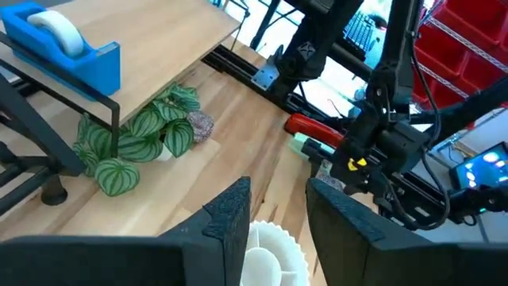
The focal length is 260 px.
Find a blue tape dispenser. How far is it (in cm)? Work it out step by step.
Pixel: (40, 28)
Opposite edges: (52, 62), (74, 26)
Apparent size = √((74 − 52)² + (62 − 26)²) = 42 px
Real size ≈ 4.5 cm
Depth = focal length × real size / apparent size = 260 × 4.5 / 42 = 27.9 cm
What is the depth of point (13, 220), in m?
0.329
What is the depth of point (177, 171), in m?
0.469
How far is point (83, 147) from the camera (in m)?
0.348
